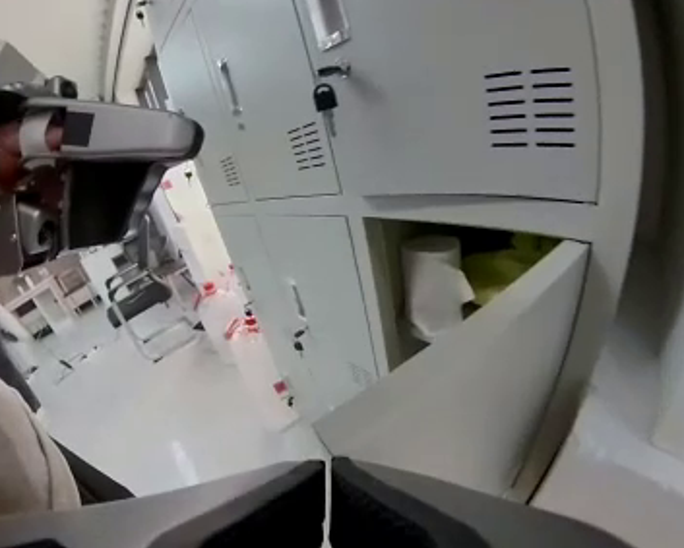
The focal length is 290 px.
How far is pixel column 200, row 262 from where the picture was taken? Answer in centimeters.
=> 178.2 centimetres.
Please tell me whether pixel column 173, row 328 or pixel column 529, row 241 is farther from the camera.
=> Pixel column 173, row 328.
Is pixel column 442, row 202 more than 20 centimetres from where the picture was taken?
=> Yes.
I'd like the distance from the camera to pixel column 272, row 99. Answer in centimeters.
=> 41.5 centimetres.
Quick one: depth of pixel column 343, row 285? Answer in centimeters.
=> 49.5 centimetres.
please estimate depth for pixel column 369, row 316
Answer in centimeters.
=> 47.9 centimetres.
